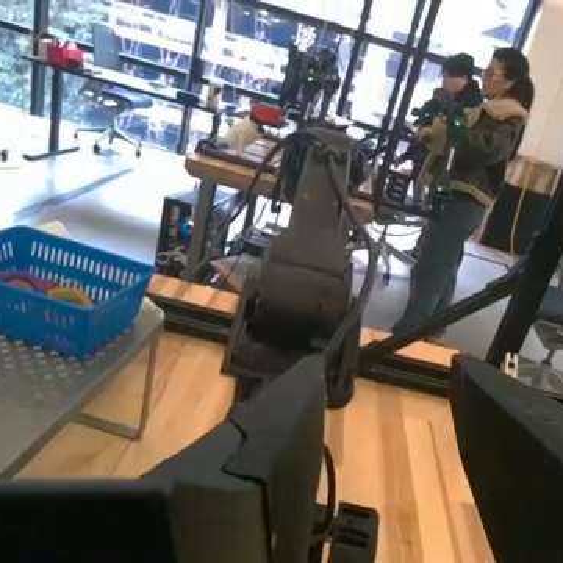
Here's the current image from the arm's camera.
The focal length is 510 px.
Prompt: Side offset from my fingertips to the blue basket at [57, 326]? (in inches) Use a full sentence.
Response: Taken left-right from the claw, the blue basket at [57, 326] is located 9.8 inches left.

Prompt: What's the along-axis gap between the gripper tips and the blue basket at [57, 326]? (in inches) Use a full sentence.
Response: Moving straight along its axis, the tool tip reaches the level of the blue basket at [57, 326] after 10.9 inches.

